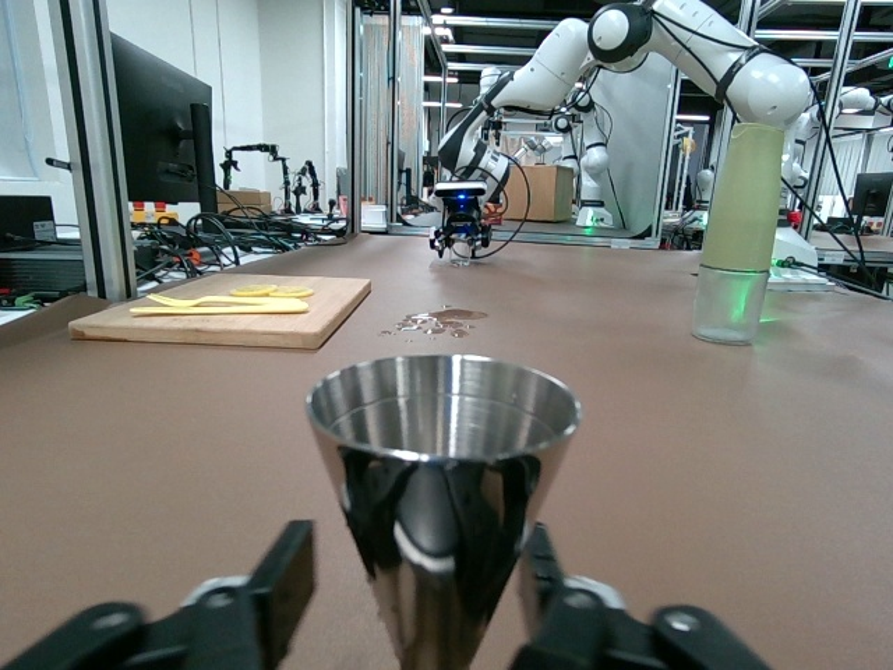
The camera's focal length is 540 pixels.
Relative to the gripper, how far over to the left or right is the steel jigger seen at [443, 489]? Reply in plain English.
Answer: Something like 0.9 centimeters right.
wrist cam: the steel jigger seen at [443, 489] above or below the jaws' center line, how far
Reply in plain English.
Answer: About 4.7 centimeters up.
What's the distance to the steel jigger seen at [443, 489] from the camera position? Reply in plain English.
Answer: Approximately 8.1 centimeters.
